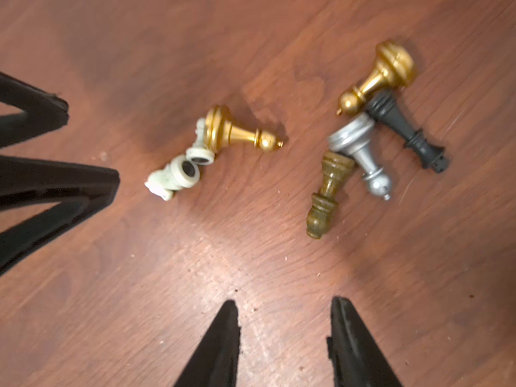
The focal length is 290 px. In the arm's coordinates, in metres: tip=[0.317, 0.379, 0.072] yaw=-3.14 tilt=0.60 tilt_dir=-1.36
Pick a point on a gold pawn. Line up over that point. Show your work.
Gold pawn: at (223, 132)
Going straight down, the gripper lands at: (309, 270)
Gap right in the picture ≈ -0.045 m
Gap up in the picture ≈ 0.067 m
Picture right, in the arm's axes = (cos(yaw), sin(yaw)) = (cos(-3.14), sin(-3.14)) = (-1.000, -0.002)
Picture up, in the arm's axes = (-sin(yaw), cos(yaw)) = (0.002, -1.000)
Move = gap right * picture right + gap up * picture up = -0.045 * (-1.000, -0.002) + 0.067 * (0.002, -1.000) = (0.045, -0.067) m
Goal = tip + move = (0.317, 0.379) + (0.045, -0.067) = (0.362, 0.312) m
Distance to move = sqrt(0.045^2 + (-0.067)^2) = 0.081 m
Lined up before moving (within 0.02 m)? 0.081 >= 0.02, so no
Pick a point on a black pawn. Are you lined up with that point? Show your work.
Black pawn: at (381, 107)
Going straight down, the gripper lands at: (309, 270)
Gap right in the picture ≈ 0.037 m
Gap up in the picture ≈ 0.078 m
Picture right, in the arm's axes = (cos(yaw), sin(yaw)) = (cos(-3.14), sin(-3.14)) = (-1.000, -0.002)
Picture up, in the arm's axes = (-sin(yaw), cos(yaw)) = (0.002, -1.000)
Move = gap right * picture right + gap up * picture up = 0.037 * (-1.000, -0.002) + 0.078 * (0.002, -1.000) = (-0.037, -0.078) m
Goal = tip + move = (0.317, 0.379) + (-0.037, -0.078) = (0.280, 0.301) m
Distance to move = sqrt((-0.037)^2 + (-0.078)^2) = 0.086 m
Lined up (within 0.02 m)? 0.086 >= 0.02, so no
